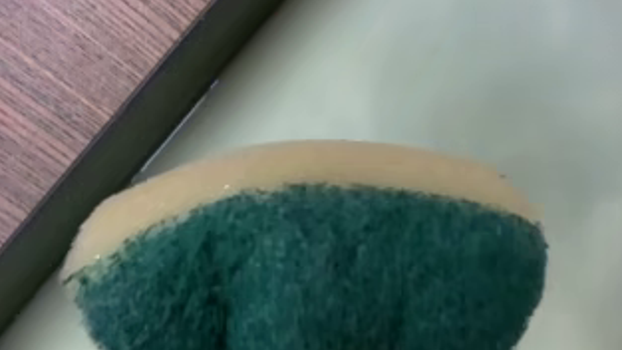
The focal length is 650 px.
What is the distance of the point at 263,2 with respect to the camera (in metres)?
0.179

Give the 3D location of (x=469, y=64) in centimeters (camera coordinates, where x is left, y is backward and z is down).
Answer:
(-4.9, -20.0, -3.3)

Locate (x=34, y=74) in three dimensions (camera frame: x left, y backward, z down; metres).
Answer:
(0.078, -0.189, -0.028)

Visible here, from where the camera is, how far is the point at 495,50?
20.1cm

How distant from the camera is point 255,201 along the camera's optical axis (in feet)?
0.243

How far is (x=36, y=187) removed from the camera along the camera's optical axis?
0.189m

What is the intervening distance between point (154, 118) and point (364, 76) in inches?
2.51

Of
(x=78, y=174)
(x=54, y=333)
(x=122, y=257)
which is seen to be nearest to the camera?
(x=122, y=257)

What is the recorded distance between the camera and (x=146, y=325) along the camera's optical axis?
0.238 ft

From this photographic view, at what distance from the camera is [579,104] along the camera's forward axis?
0.204 m

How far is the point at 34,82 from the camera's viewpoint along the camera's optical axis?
0.621ft

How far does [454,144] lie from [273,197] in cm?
13.4

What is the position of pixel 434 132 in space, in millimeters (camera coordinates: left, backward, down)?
(-38, -199, -13)

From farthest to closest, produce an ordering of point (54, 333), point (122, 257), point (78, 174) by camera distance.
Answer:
point (54, 333) > point (78, 174) > point (122, 257)

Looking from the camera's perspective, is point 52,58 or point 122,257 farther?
point 52,58

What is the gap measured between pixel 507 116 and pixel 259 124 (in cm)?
7.7

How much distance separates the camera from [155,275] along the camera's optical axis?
7.2 cm

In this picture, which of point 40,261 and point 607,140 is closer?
point 40,261

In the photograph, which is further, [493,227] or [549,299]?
[549,299]

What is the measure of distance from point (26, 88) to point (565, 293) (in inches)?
6.88

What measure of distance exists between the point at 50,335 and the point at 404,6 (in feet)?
0.463

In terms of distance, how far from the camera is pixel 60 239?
0.170 m
